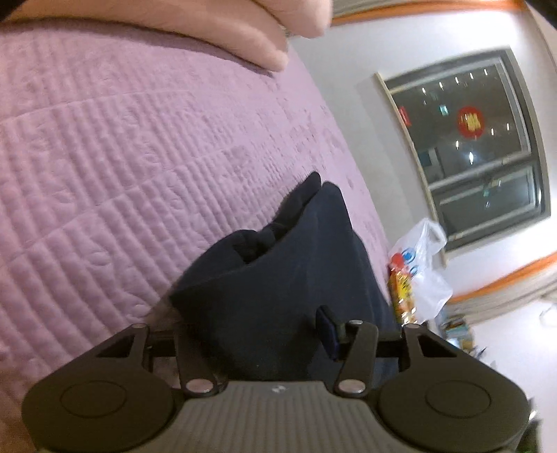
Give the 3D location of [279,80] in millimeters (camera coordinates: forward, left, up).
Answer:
(454, -2, 335)

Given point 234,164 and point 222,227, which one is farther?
point 234,164

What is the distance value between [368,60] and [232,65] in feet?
5.653

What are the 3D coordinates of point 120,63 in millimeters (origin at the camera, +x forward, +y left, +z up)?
(130, 117, 134)

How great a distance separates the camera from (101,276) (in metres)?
0.100

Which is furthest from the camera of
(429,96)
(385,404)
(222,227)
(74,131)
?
(429,96)

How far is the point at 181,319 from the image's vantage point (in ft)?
0.403

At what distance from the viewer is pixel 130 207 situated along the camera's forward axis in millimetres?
124

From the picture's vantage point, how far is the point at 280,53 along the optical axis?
0.374 metres

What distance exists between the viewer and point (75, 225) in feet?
0.308

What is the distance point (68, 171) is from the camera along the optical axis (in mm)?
94

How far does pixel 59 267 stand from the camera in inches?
3.23

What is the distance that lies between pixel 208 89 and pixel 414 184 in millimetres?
1923

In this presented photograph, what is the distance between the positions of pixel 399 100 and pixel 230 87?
6.084 feet

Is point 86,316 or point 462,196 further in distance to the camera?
point 462,196

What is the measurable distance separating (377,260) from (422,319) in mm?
384

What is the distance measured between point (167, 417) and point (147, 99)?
7.49 inches

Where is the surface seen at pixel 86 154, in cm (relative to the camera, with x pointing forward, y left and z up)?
(10.4, 10.3, 4.8)

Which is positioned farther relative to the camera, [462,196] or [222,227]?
[462,196]

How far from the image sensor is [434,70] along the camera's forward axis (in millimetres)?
1349

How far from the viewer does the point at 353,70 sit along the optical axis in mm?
1495

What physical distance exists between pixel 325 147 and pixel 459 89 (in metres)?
1.764

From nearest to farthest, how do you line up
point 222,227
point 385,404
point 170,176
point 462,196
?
point 385,404
point 170,176
point 222,227
point 462,196
